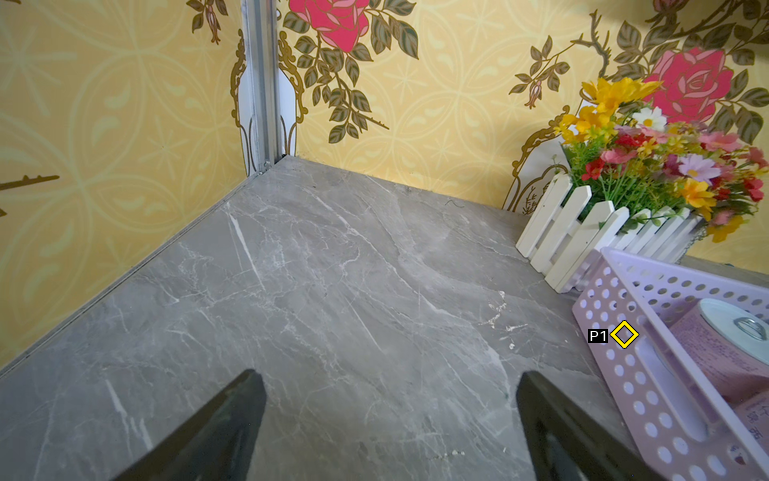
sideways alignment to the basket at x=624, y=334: Right: 21.0 cm
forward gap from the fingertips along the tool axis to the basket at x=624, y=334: 11.1 cm
